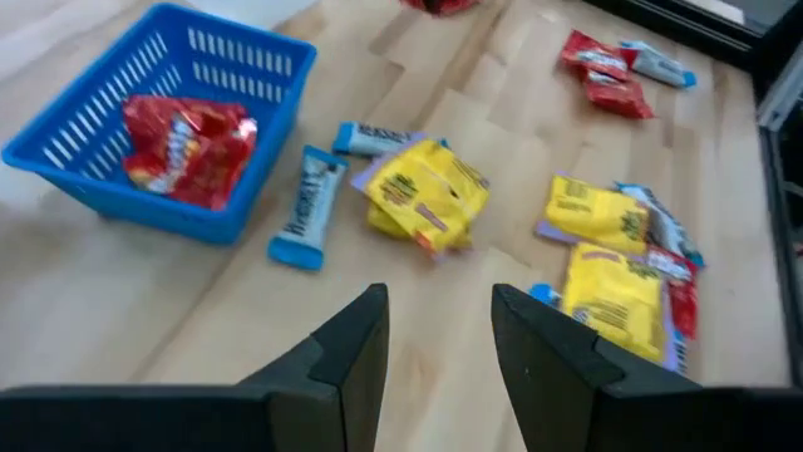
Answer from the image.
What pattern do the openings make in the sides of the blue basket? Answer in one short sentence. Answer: They form rows of narrow upright slots.
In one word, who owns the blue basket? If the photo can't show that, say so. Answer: Unknown
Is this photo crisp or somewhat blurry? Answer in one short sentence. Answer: The photo is somewhat blurry.
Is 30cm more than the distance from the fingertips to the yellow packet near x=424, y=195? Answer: yes
